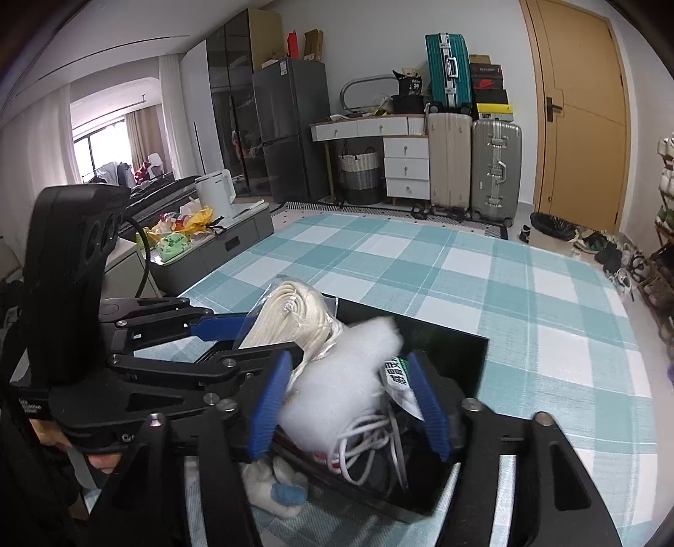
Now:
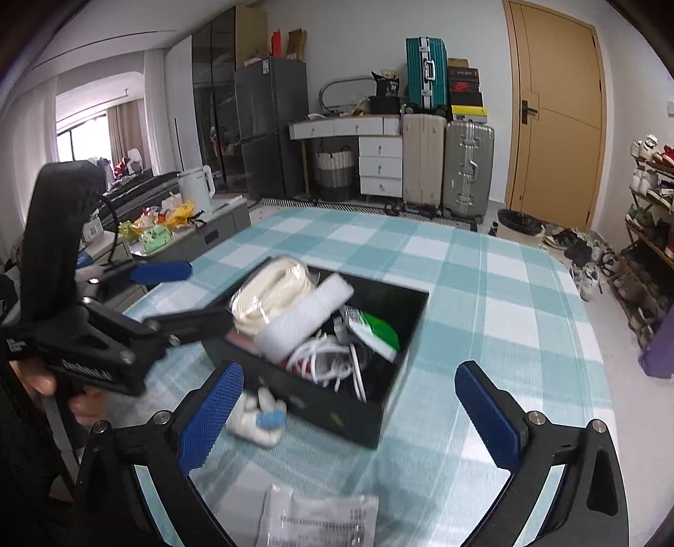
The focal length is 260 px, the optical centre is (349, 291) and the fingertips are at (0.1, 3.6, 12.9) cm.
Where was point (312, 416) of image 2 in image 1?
[339, 491]
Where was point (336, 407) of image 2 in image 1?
[371, 498]
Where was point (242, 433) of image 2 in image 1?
[254, 502]
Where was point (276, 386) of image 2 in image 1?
[295, 459]
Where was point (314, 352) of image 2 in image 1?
[348, 435]
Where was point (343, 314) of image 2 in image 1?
[381, 370]
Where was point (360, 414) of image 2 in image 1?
[401, 508]
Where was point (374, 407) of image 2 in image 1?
[423, 513]
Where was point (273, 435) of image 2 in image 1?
[292, 509]
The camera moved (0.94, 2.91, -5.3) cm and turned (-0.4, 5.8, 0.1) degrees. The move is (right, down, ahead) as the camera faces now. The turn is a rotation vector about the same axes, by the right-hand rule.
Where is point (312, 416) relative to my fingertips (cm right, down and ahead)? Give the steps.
In image 1: (339, 491)
Lens distortion: too large to triangulate
Depth ≈ 17.9 cm
Right of the camera ≈ -2.8 cm
Down from the camera ≈ 9.5 cm
Offset = (right, down, depth) - fingertips = (-2.8, 9.5, 17.9) - (0.1, 3.6, 12.9) = (-2.9, 5.9, 5.0) cm
If I closed now, would that point be between the fingertips? no
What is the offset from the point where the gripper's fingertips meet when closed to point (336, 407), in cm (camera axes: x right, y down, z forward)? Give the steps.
In image 1: (371, 498)
Lens distortion: too large to triangulate
Depth ≈ 15.0 cm
Right of the camera ≈ -0.8 cm
Down from the camera ≈ 7.2 cm
Offset = (right, down, depth) - fingertips = (-0.8, 7.2, 15.0) - (0.1, 3.6, 12.9) = (-0.9, 3.6, 2.1) cm
If I closed now, would that point be between the fingertips? no
